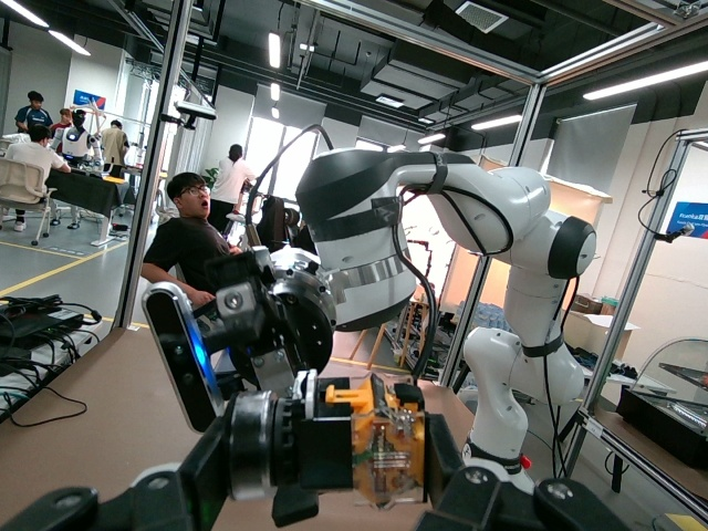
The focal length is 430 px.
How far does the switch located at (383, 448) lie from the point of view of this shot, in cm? 13.4 cm.
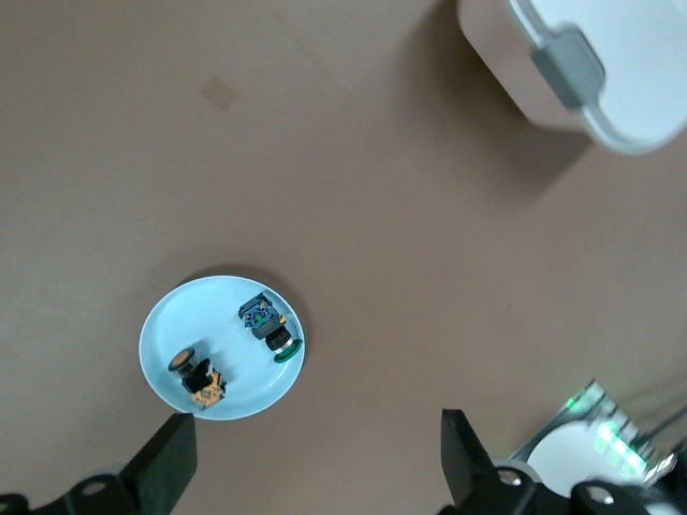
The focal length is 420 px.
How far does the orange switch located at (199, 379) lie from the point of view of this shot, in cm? 47.0 cm.
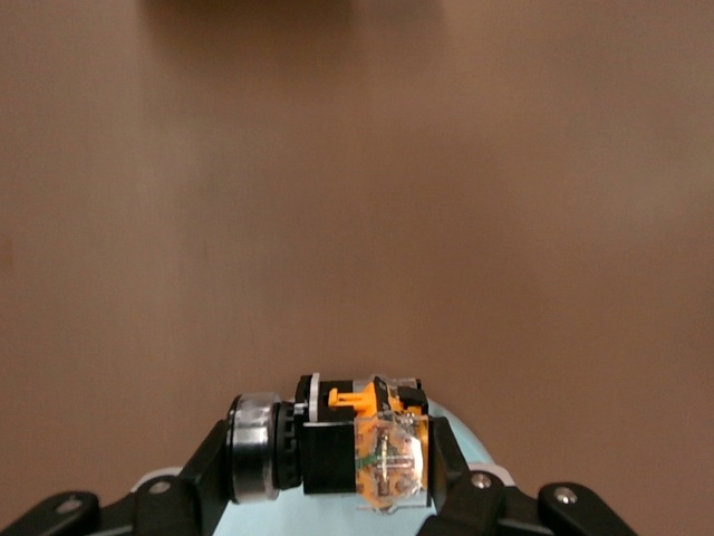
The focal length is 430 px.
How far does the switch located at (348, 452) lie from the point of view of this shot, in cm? 13.3 cm.
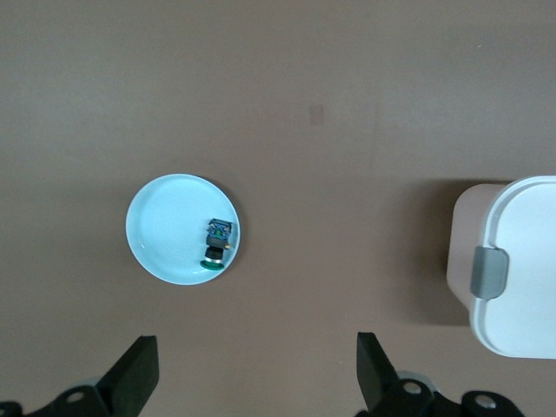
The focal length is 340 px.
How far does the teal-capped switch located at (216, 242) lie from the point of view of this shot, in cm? 53.3 cm.
